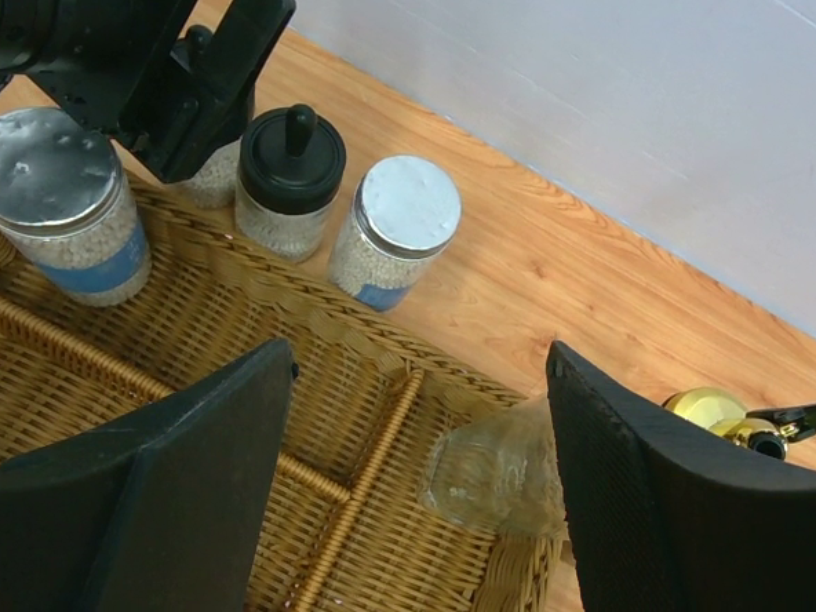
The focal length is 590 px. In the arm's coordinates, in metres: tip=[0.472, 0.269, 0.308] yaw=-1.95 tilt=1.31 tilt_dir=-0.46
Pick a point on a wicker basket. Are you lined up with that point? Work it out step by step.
Wicker basket: at (2, 367)
Where the gripper would land if it went straight down: (307, 463)
Gap right in the picture ≈ -0.181 m
Gap up in the picture ≈ 0.052 m
Picture right, in the arm's axes = (cos(yaw), sin(yaw)) = (cos(-1.95), sin(-1.95)) = (-0.370, -0.929)
Picture up, in the arm's axes = (-sin(yaw), cos(yaw)) = (0.929, -0.370)
Move = gap right · picture right + gap up · picture up = -0.181 · (-0.370, -0.929) + 0.052 · (0.929, -0.370) = (0.115, 0.149) m
New position = tip + move = (0.472, 0.269) + (0.115, 0.149) = (0.587, 0.418) m
Distance to move = √(0.115² + 0.149²) = 0.188 m
Lined up (within 0.02 m)? 0.188 ≥ 0.02, so no
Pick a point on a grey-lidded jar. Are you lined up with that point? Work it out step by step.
Grey-lidded jar: at (42, 167)
Where the gripper would land if it went straight down: (307, 463)
Gap right in the picture ≈ -0.136 m
Gap up in the picture ≈ 0.102 m
Picture right, in the arm's axes = (cos(yaw), sin(yaw)) = (cos(-1.95), sin(-1.95)) = (-0.370, -0.929)
Picture up, in the arm's axes = (-sin(yaw), cos(yaw)) = (0.929, -0.370)
Move = gap right · picture right + gap up · picture up = -0.136 · (-0.370, -0.929) + 0.102 · (0.929, -0.370) = (0.145, 0.089) m
New position = tip + move = (0.472, 0.269) + (0.145, 0.089) = (0.617, 0.358) m
Distance to move = √(0.145² + 0.089²) = 0.170 m
Lined up (within 0.02 m)? 0.170 ≥ 0.02, so no
